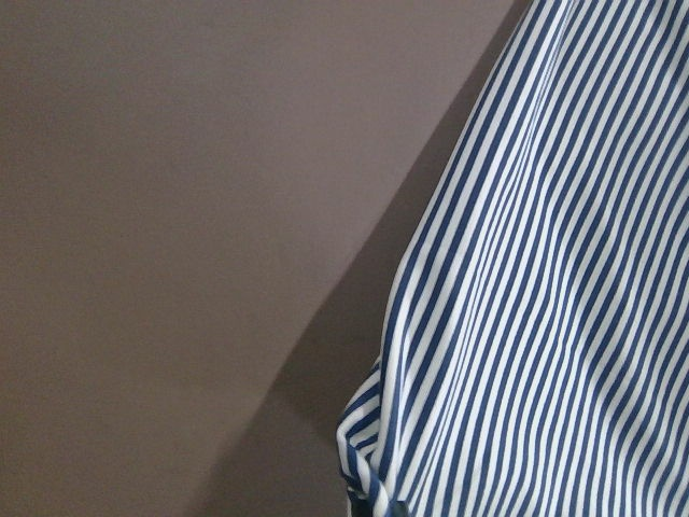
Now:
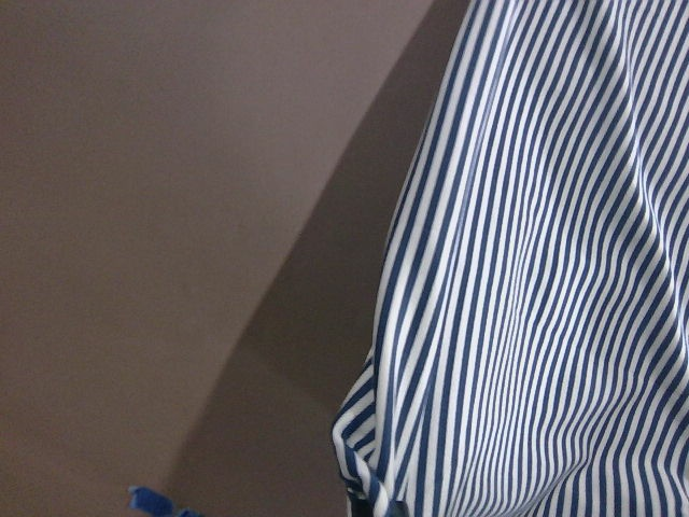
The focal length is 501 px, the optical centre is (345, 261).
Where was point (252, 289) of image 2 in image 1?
[269, 366]
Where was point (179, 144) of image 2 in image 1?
[193, 207]
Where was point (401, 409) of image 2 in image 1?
moved
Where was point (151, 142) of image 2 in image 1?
[163, 205]
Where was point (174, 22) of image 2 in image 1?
[192, 76]
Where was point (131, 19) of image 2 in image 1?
[147, 74]
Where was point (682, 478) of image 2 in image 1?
out of view
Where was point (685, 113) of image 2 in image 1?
out of view
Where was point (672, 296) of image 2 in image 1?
out of view
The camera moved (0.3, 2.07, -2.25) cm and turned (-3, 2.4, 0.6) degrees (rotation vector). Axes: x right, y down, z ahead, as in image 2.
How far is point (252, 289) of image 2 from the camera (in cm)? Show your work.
Same point in image 1: (269, 366)
Lens distortion: small
Without the rotation = (269, 366) rotated by (3, -2.4, -0.6) degrees = (249, 340)
Parallax in y = 340 - 289 = 51 px
Pixels from centre = 340 - 261 = 79 px
Depth = (focal length · move down - pixels from centre · move ahead) / parallax = (501 · 2.07 - 79 · (-2.25)) / 51 = (1037.07 - (-177.75)) / 51 = 1214.82 / 51 = 23.8 cm
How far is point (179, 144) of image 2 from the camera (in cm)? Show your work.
Same point in image 1: (193, 207)
Lens distortion: small
Without the rotation = (193, 207) rotated by (3, -2.4, -0.6) degrees = (168, 181)
Parallax in y = 181 - 144 = 37 px
Pixels from centre = 181 - 261 = -80 px
Depth = (focal length · move down - pixels from centre · move ahead) / parallax = (501 · 2.07 - (-80) · (-2.25)) / 37 = (1037.07 - 180) / 37 = 857.07 / 37 = 23.2 cm
